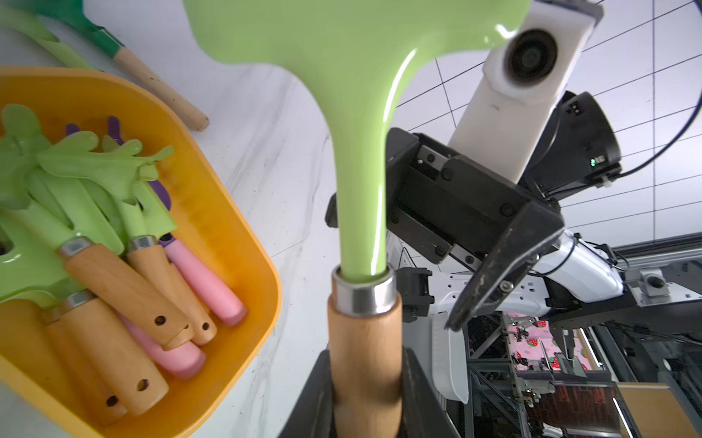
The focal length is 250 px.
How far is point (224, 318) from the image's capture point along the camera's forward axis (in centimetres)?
25.1

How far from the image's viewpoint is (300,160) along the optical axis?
47.0 centimetres

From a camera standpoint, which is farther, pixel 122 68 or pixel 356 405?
pixel 122 68

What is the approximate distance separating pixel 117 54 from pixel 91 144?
0.401 ft

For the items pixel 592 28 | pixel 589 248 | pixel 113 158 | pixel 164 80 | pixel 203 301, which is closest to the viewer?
pixel 592 28

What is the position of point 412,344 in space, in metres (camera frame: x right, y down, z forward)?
(0.149, 0.330, 0.692)

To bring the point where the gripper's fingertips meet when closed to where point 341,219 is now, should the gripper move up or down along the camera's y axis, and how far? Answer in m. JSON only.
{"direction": "up", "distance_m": 0.050}

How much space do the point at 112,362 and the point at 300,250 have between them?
0.263 meters

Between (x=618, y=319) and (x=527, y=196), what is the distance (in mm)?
389

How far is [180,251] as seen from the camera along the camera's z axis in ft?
0.759

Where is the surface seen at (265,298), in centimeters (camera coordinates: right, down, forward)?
(-10.2, 8.0, 26.5)

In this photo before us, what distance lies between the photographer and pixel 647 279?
342mm

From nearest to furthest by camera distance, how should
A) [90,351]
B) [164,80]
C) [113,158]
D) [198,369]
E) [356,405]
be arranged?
[356,405] < [90,351] < [113,158] < [198,369] < [164,80]

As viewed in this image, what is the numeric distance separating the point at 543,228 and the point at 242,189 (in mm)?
339

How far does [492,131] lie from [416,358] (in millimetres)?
121

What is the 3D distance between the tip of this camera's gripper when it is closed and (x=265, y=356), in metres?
0.278

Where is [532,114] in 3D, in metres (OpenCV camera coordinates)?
(0.087, -0.049, 0.124)

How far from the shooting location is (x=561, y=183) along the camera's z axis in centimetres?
18.4

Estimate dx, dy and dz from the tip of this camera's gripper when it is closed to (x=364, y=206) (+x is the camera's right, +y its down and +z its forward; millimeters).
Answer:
(1, -53, -31)

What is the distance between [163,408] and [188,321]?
0.205ft

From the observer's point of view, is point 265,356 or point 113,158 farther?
point 265,356

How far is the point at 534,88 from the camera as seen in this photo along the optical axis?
0.112 meters

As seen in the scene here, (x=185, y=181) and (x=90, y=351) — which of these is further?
(x=185, y=181)

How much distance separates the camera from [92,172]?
0.186 meters

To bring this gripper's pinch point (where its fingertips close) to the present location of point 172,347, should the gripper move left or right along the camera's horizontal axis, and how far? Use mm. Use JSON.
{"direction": "left", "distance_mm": 148}

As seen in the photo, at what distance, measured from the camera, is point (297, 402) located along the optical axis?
68 millimetres

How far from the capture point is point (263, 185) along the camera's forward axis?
0.378 m
